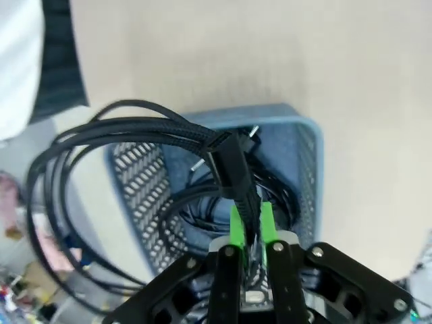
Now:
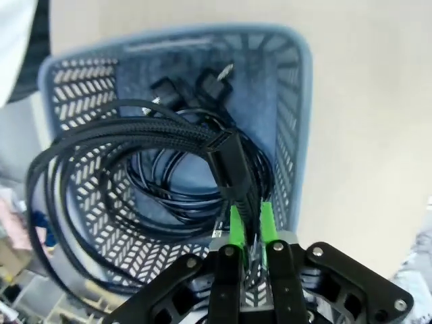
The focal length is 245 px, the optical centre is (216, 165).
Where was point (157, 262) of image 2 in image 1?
hidden
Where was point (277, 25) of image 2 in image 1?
[296, 118]
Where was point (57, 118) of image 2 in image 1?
[121, 183]
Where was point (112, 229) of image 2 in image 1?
[169, 259]
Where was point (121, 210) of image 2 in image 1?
[174, 242]
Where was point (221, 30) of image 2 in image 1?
[254, 124]
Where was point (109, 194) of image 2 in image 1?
[165, 232]
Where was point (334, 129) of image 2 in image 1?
[346, 162]
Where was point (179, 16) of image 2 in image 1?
[208, 79]
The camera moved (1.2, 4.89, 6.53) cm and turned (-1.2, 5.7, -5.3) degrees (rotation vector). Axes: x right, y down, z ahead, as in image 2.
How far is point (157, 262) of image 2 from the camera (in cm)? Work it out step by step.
Same point in image 1: hidden, so can't triangulate
Estimated depth ~ 34.4 cm
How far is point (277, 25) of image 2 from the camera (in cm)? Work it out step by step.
Same point in image 1: (296, 118)
Lens distortion: too large to triangulate
Estimated depth ~ 13.2 cm
